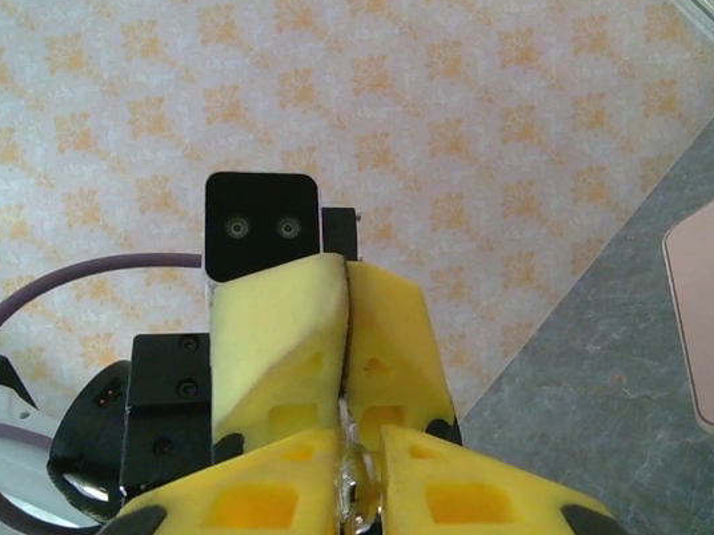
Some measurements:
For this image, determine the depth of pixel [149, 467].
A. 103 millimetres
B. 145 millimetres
B. 145 millimetres
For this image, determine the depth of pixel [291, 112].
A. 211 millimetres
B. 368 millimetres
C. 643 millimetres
C. 643 millimetres
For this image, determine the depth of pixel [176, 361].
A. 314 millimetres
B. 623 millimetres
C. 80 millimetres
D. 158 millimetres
D. 158 millimetres
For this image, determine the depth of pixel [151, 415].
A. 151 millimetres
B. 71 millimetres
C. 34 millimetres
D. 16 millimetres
A. 151 millimetres
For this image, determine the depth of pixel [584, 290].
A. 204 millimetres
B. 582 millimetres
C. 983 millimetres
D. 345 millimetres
B. 582 millimetres
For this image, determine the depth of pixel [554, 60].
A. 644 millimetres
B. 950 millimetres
A. 644 millimetres
